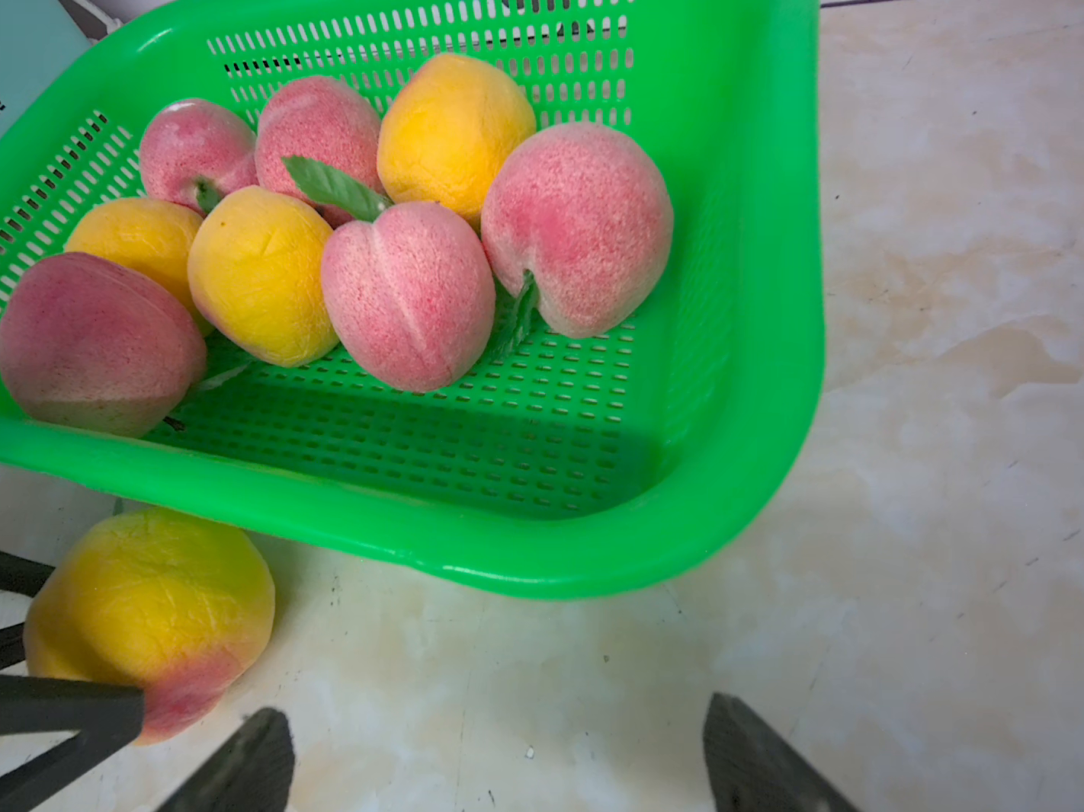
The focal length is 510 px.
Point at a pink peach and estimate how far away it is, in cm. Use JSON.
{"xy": [576, 211], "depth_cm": 19.4}
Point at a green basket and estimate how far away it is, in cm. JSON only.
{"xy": [566, 477], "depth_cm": 22.1}
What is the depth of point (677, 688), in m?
0.180
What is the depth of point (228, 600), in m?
0.188
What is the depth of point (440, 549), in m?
0.125
